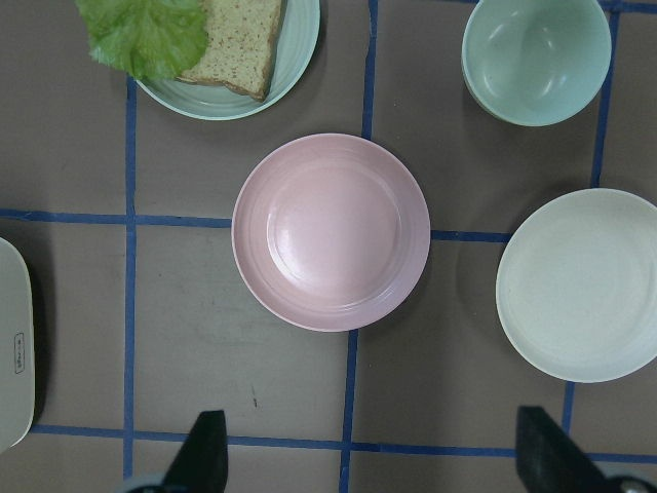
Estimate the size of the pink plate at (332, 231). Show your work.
Real span ≈ 20.0 cm
Edge pixels: (331, 134), (331, 331)
Span in the image = 331 − 134 = 197 px
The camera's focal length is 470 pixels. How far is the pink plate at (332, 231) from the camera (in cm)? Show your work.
Depth = focal length × real span / span in the image = 470 × 20.0 / 197 = 47.7 cm
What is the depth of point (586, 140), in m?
0.49
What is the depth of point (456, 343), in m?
0.51
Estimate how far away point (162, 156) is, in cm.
49.3
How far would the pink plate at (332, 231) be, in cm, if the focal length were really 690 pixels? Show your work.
Depth = focal length × real span / span in the image = 690 × 20.0 / 197 = 70.1 cm
